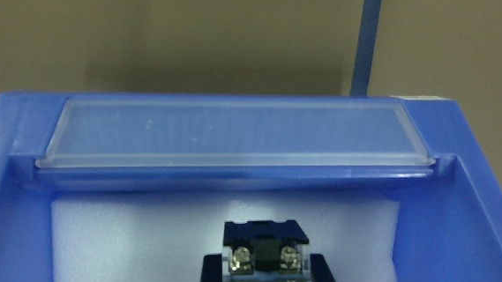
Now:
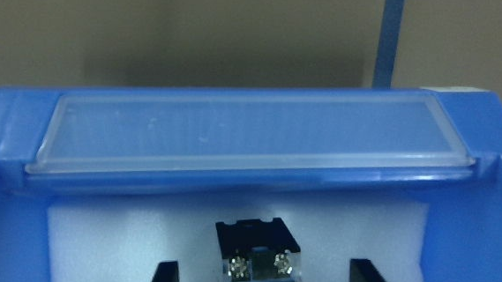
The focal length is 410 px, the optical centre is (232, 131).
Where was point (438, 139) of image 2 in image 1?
[403, 141]
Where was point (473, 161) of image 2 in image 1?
[433, 161]
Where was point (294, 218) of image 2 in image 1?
[276, 213]
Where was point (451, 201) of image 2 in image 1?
[417, 198]
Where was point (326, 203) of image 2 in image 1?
[306, 200]
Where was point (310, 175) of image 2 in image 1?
[290, 172]
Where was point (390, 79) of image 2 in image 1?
[366, 89]
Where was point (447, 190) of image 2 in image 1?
[414, 189]
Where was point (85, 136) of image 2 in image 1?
[89, 135]
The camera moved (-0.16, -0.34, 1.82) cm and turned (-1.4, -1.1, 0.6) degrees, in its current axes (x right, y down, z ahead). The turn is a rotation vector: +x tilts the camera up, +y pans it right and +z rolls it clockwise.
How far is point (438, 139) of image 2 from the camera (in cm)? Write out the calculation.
Match in image 1: (403, 141)
Lens distortion: small
Without the rotation = (403, 141) rotated by (1.4, 1.1, -0.6) degrees = (412, 129)
Parallax in x = 412 - 438 = -26 px
Pixels from centre = 412 - 232 = 180 px
Depth = (focal length * move right - pixels from centre * move ahead) / parallax = (410 * (-0.16) - 180 * 1.82) / (-26) = (-65.6 - 327.6) / (-26) = -393.2 / (-26) = 15.1 cm
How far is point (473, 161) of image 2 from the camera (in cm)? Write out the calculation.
Match in image 1: (433, 161)
Lens distortion: small
Without the rotation = (433, 161) rotated by (1.4, 1.1, -0.6) degrees = (443, 149)
Parallax in x = 443 - 473 = -30 px
Pixels from centre = 443 - 232 = 211 px
Depth = (focal length * move right - pixels from centre * move ahead) / parallax = (410 * (-0.16) - 211 * 1.82) / (-30) = (-65.6 - 384.02) / (-30) = -449.62 / (-30) = 15.0 cm
